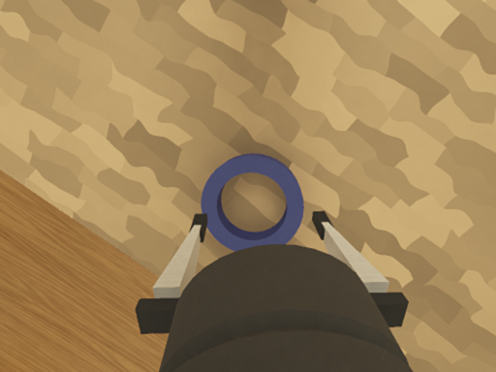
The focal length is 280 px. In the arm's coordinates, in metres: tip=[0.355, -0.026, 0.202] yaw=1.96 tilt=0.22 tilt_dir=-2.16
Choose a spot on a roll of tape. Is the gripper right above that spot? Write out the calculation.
Roll of tape: at (240, 235)
Spot straight below the gripper: (267, 175)
Error right in the image ≈ -0.029 m
Error up in the image ≈ -0.066 m
Image right, in the arm's axes = (cos(yaw), sin(yaw)) = (cos(1.96), sin(1.96)) = (-0.379, 0.925)
Image up, in the arm's axes = (-sin(yaw), cos(yaw)) = (-0.925, -0.379)
Move = error right × image right + error up × image up = -0.029 × (-0.379, 0.925) + (-0.066) × (-0.925, -0.379) = (0.072, -0.002) m
Target = tip + move = (0.355, -0.026) + (0.072, -0.002) = (0.427, -0.028) m
Length of the move = √(0.072² + (-0.002)²) = 0.072 m
Lined up (within 0.02 m)? 0.072 ≥ 0.02, so no
